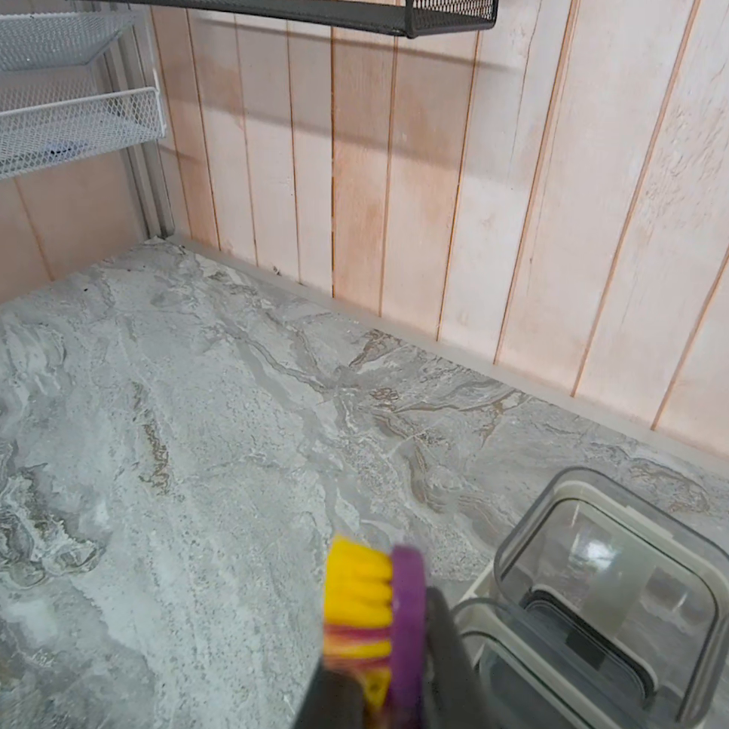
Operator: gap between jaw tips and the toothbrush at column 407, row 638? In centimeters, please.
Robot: Something like 1.9 cm.
